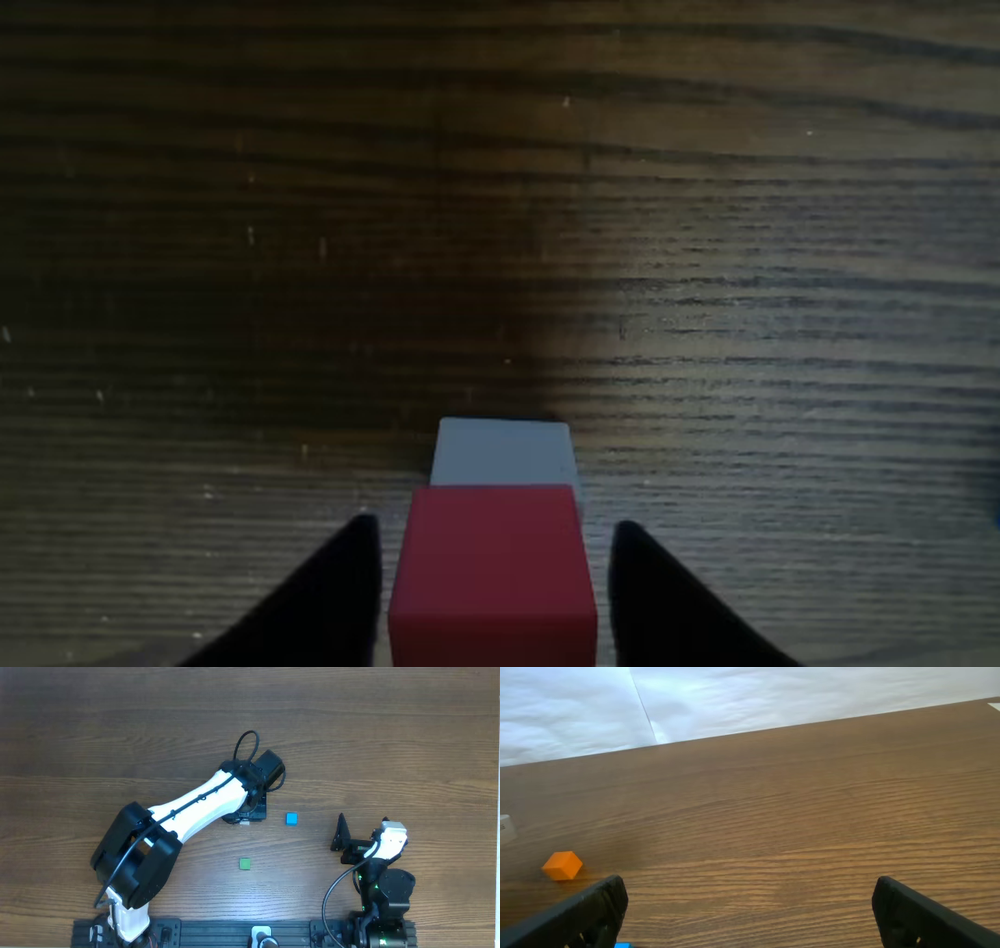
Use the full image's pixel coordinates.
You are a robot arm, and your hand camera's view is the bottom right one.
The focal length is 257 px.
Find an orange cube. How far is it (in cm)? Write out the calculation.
Position in the image: (561, 863)
Edges: (552, 879), (574, 853)
Size in pixels = sqrt((574 - 552)^2 + (879 - 853)^2) = 34 px
True size: about 4.4 cm
Depth = focal length * true size / size in pixels = 257 * 4.4 / 34 = 33.3 cm
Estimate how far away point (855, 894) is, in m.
0.262
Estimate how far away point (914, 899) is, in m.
0.078
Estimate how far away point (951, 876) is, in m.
0.263
